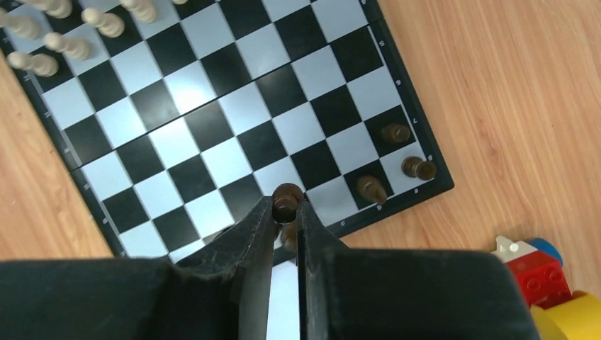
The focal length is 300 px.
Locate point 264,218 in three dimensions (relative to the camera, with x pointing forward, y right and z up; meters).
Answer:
(0.114, -0.012, -0.019)

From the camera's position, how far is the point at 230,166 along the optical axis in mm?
242

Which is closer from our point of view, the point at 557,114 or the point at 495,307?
the point at 495,307

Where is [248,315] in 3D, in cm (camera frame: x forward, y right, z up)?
(7.1, -1.1, -3.4)

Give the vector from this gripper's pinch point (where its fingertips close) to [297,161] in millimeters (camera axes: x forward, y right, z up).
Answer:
(91, 6, 24)

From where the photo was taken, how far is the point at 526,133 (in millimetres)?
247

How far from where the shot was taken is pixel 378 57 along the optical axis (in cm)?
22.9

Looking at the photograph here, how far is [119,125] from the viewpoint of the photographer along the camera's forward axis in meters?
0.241

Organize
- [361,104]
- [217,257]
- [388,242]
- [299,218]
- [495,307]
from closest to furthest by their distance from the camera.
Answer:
[495,307] < [217,257] < [299,218] < [361,104] < [388,242]

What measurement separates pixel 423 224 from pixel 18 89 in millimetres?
365

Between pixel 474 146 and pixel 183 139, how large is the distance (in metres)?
0.237

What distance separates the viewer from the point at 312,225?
0.104m

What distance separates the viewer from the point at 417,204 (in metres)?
0.257

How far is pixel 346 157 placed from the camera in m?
0.238

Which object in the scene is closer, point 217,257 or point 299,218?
point 217,257

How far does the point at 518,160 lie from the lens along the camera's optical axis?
9.85 inches

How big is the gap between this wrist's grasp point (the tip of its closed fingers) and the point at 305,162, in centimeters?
9.4

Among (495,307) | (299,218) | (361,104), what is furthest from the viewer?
(361,104)

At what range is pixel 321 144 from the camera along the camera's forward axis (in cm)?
23.8

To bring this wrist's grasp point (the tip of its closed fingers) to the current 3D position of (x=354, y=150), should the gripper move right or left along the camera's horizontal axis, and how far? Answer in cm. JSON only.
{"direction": "right", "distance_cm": 5.1}

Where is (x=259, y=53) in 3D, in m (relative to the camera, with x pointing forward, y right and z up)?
(0.231, -0.029, 0.087)

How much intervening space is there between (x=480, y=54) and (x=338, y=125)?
12.8 cm

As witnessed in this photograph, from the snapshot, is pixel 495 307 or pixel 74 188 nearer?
pixel 495 307

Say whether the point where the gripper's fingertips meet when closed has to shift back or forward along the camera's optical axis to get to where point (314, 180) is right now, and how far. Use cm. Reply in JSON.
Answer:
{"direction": "forward", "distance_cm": 9.2}

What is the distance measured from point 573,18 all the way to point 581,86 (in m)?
0.053

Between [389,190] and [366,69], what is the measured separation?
95 millimetres

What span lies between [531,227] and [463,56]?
0.156 metres
